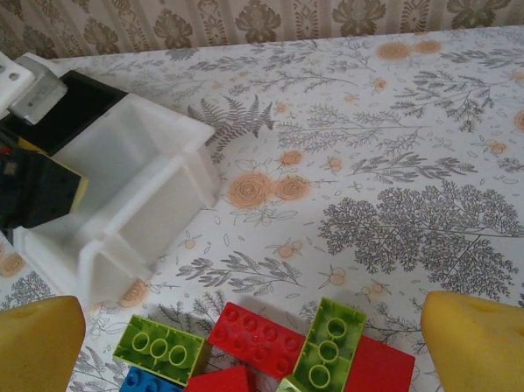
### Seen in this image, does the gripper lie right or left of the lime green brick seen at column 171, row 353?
right

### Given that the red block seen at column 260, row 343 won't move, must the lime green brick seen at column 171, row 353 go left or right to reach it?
right

